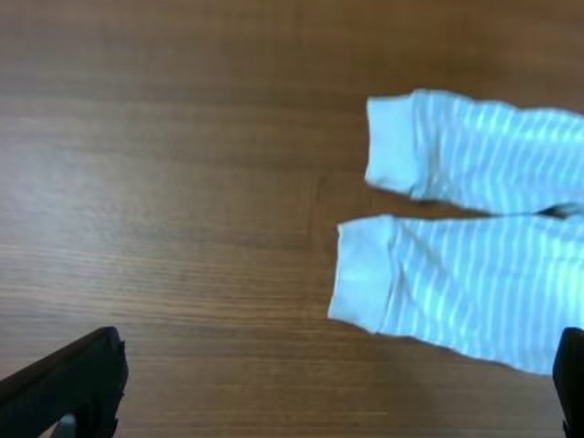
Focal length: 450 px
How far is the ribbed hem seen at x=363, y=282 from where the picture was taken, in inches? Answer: 11.3 in
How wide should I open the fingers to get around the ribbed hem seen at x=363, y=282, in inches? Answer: 1.4 in
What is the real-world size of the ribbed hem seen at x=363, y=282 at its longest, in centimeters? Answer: 6.9 cm
